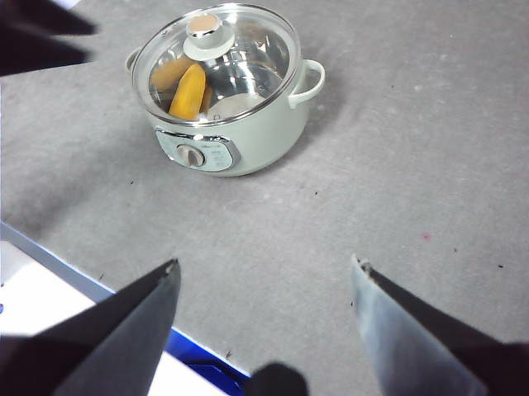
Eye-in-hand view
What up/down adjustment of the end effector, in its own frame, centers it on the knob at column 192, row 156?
5.8 centimetres down
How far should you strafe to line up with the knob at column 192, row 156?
10.5 centimetres to the left
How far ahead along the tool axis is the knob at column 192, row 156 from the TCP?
roughly 37.0 centimetres
